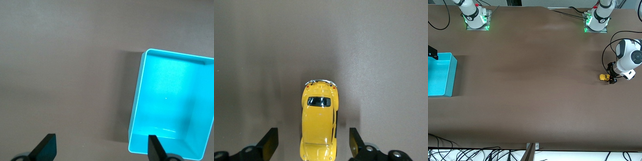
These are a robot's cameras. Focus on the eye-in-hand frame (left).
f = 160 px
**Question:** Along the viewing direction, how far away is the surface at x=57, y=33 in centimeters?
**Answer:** About 52.1 centimetres from the camera.

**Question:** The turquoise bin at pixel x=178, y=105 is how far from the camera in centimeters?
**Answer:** About 55.1 centimetres.

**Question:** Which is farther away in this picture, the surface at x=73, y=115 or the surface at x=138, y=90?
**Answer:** That would be the surface at x=73, y=115.

